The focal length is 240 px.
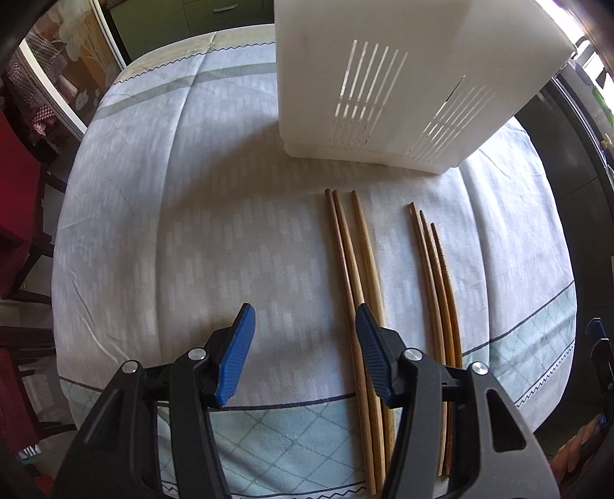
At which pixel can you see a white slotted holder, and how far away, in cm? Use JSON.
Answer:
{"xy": [384, 77], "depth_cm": 8.1}

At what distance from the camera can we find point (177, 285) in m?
0.133

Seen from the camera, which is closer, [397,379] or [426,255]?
[397,379]

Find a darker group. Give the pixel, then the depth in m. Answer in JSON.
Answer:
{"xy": [438, 276], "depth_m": 0.143}

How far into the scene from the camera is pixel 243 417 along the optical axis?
4.58 inches

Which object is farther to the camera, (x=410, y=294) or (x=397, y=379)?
(x=410, y=294)

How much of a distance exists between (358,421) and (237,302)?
0.358 ft

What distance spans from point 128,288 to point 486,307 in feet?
0.875

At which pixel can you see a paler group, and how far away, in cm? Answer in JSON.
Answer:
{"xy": [357, 276], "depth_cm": 14.0}

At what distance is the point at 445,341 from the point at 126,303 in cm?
22.3

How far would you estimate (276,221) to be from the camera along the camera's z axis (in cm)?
14.6

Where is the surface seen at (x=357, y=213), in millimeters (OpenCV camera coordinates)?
(34, -25, 150)

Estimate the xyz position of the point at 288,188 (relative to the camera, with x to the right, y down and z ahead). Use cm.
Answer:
(-1.1, -4.1, 15.2)

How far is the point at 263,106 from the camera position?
6.64 inches

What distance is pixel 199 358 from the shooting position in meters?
0.074

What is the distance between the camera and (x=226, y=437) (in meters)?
0.111

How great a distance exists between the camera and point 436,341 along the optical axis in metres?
0.134

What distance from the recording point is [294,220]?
5.78 inches

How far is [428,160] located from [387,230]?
0.206 feet

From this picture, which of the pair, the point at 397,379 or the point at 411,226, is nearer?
the point at 397,379
